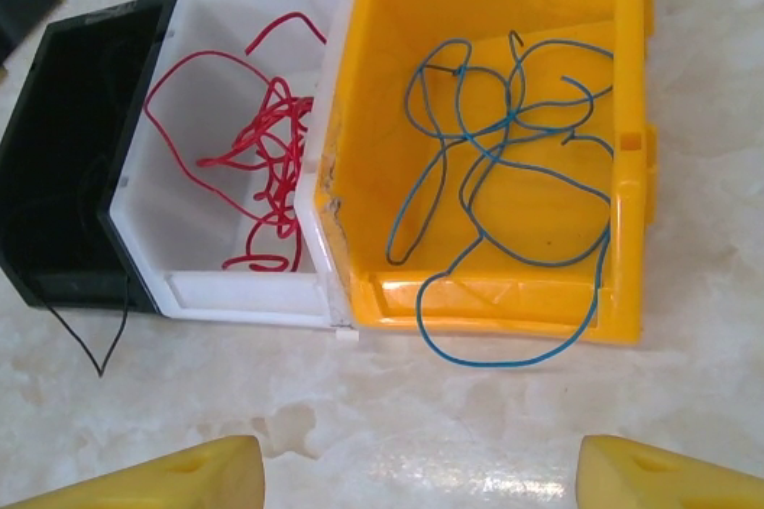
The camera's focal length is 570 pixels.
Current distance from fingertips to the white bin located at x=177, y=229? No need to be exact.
The gap is 25 centimeters.
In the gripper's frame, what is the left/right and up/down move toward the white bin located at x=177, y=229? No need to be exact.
The gripper should go 13 centimeters left and 5 centimeters down.
